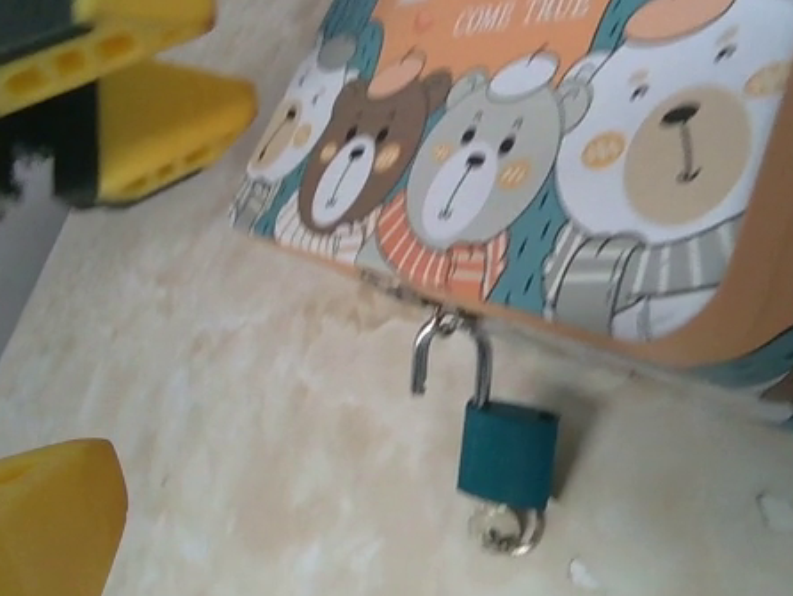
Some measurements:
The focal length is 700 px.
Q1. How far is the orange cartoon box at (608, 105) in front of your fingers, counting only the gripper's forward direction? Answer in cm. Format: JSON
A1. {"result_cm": 5.8}

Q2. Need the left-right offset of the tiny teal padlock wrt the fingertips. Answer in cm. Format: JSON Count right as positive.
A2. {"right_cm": 1.1}

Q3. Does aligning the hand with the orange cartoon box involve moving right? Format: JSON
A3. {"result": true}

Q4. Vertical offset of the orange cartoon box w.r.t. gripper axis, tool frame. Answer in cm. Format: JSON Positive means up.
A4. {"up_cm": 3.3}

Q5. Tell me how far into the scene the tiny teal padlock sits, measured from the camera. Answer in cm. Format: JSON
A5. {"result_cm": 17.7}

